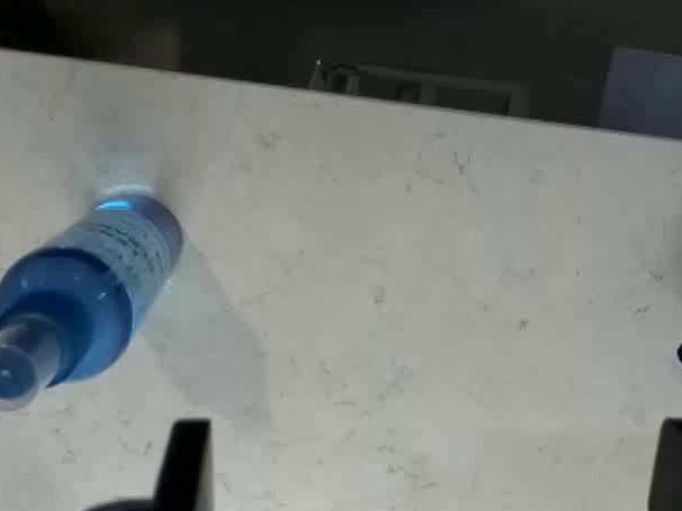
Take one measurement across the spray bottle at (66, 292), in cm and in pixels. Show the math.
Physical size ≈ 4.5 cm
Edge pixels: (34, 250), (117, 359)
Apparent size = sqrt((117 - 34)^2 + (359 - 250)^2) = 137 px
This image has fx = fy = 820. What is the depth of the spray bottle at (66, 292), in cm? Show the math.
Distance from the camera = focal length * physical size / apparent size = 820 * 4.5 / 137 = 26.9 cm
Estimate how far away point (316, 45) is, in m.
1.322
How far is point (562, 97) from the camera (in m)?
1.352
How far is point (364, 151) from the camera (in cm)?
39.8
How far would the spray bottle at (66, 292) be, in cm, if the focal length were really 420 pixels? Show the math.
Distance from the camera = focal length * physical size / apparent size = 420 * 4.5 / 137 = 13.8 cm
